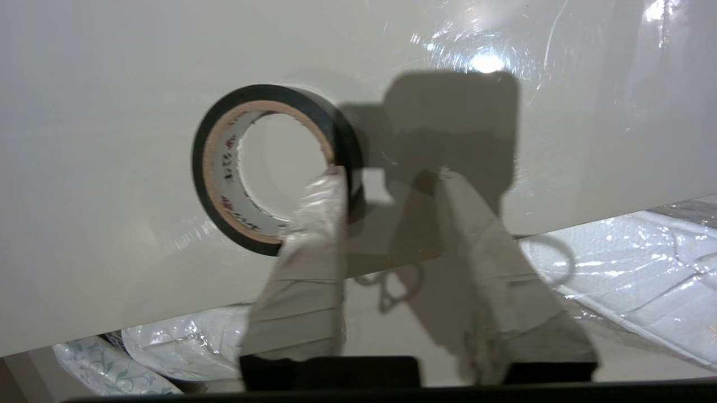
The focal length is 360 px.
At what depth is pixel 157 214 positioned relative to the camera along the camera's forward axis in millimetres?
218

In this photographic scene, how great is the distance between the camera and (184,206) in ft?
0.710

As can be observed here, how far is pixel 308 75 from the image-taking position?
182 mm

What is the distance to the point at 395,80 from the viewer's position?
6.85 inches

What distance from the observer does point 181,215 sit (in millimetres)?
216

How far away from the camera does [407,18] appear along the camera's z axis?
6.72 inches

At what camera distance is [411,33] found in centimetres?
17.1

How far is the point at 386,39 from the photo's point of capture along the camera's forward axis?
0.172m
